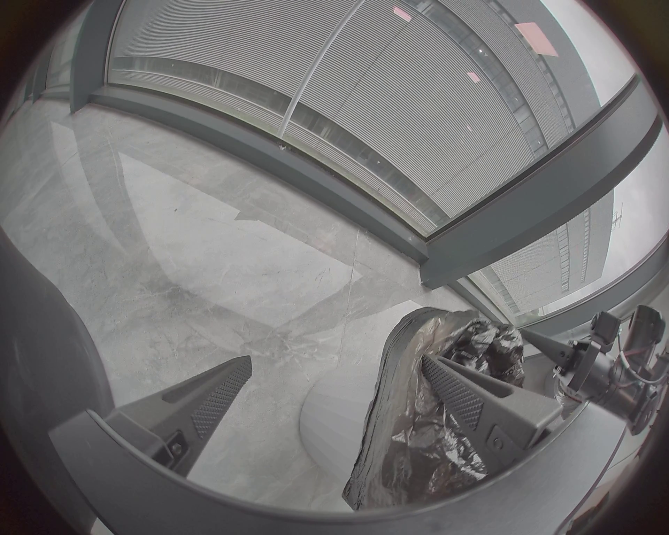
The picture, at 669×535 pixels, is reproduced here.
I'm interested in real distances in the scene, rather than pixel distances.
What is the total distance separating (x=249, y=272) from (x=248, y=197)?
174 millimetres

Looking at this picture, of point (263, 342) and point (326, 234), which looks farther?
point (326, 234)

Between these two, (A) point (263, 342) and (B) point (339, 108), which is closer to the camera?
(A) point (263, 342)

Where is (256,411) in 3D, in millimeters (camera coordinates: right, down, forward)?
(-111, 203, 201)

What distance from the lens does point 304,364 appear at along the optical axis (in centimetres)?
26.8

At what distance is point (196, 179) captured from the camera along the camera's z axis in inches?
11.56

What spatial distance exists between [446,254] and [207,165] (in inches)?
26.76

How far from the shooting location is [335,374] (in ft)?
0.941

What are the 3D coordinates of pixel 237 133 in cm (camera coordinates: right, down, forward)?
(-24.3, -33.8, 34.9)

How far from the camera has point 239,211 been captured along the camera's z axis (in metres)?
0.322

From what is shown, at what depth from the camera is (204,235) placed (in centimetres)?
26.6

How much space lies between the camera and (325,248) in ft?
1.314

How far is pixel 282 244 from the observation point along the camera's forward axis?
0.345m

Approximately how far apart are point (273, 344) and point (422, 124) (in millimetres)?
564

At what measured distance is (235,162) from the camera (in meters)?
0.364

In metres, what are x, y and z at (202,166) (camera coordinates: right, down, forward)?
(-0.296, -0.229, 0.313)

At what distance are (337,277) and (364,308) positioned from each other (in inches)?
3.61

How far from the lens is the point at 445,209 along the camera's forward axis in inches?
19.69

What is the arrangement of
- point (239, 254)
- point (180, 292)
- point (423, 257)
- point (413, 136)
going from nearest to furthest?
point (180, 292) → point (239, 254) → point (413, 136) → point (423, 257)

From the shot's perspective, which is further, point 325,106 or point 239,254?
point 325,106

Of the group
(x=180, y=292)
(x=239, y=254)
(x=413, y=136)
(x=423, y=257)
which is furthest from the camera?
(x=423, y=257)

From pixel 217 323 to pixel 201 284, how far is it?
66 millimetres

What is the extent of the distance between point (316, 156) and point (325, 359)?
0.488 m
